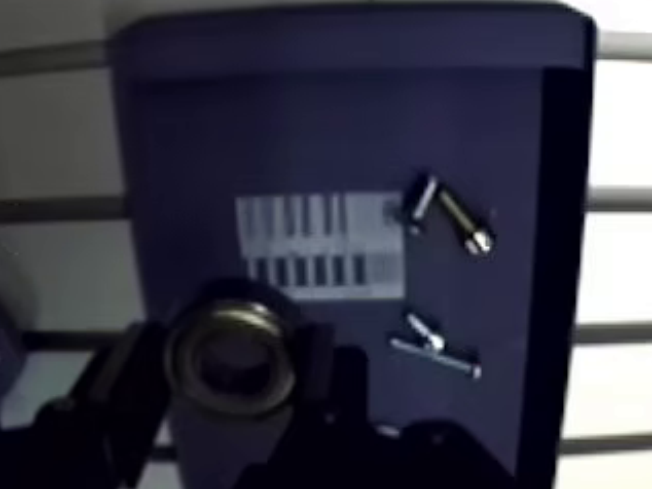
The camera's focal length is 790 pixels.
Estimate the distance between the camera and the spot at (153, 23). No need to be exact. Tell me briefly.
That's 21 cm.
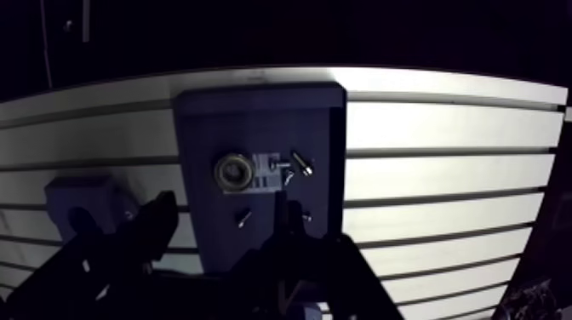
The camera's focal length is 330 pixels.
Estimate the distance between the camera and the spot at (146, 139). No need to be exact. Tell me briefly.
That's 27 cm.
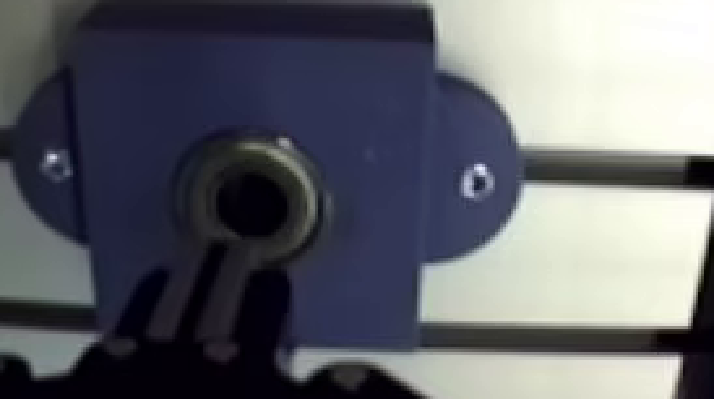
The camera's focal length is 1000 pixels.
Estimate the distance between the camera and the spot at (79, 324). No need to be exact. Tell me briefly.
That's 26 cm.
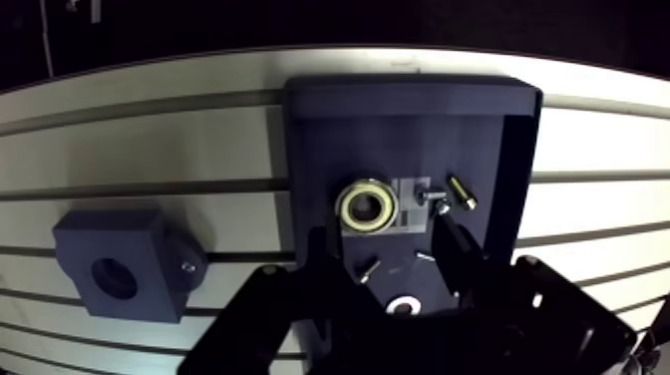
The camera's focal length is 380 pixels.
Estimate the distance between the camera and the spot at (185, 54). No need to be exact. Tell me briefly.
That's 18 cm.
